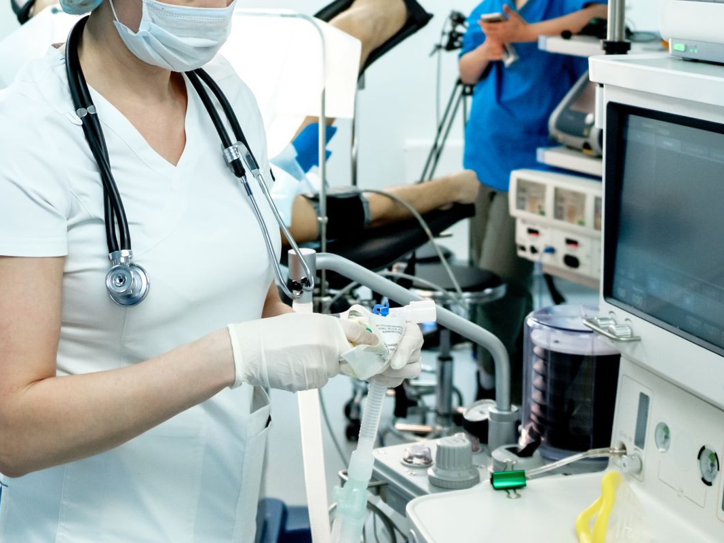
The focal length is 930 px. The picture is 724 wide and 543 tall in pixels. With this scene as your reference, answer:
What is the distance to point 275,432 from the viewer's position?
311 centimetres

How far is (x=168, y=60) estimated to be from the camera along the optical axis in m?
1.02

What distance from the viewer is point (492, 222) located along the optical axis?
3096mm

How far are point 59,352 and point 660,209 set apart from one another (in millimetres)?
702

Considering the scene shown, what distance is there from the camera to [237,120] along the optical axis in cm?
118

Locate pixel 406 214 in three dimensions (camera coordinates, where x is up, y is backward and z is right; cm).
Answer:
(15, -249, 12)

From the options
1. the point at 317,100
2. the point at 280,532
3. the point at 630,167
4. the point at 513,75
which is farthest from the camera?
the point at 513,75

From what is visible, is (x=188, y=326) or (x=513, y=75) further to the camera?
(x=513, y=75)

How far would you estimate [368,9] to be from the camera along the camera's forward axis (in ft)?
9.11

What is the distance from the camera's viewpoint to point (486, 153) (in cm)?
298

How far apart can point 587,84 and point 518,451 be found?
64.3 inches

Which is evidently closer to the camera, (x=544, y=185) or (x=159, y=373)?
(x=159, y=373)

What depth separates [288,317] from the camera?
3.23 ft

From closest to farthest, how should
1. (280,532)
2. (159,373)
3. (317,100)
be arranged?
(159,373)
(280,532)
(317,100)

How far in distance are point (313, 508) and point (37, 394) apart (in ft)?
1.62

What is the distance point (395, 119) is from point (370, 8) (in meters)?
1.83

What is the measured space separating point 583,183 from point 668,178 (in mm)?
1423

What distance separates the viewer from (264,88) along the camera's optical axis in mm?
2313

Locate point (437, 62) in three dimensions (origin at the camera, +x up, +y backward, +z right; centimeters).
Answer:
(101, -449, 37)

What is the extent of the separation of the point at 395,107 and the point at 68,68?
3677 mm

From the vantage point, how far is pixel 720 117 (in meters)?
0.95

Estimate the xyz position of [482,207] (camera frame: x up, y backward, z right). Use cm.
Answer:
(22, -313, 40)

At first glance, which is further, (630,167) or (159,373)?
(630,167)
